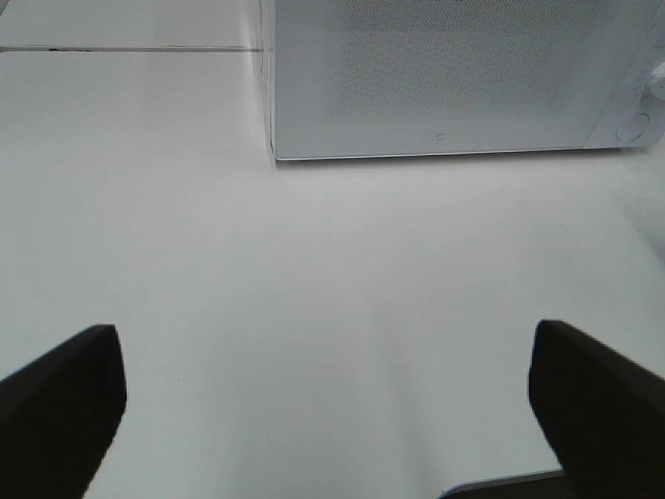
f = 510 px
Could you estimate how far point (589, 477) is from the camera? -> 0.099 metres from the camera.
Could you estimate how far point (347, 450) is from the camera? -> 0.345 metres from the camera.
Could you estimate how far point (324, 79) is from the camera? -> 0.435 metres from the camera.
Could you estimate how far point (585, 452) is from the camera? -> 0.101 metres from the camera.
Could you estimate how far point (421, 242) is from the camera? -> 0.467 metres from the camera.
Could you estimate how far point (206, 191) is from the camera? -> 0.495 metres from the camera.
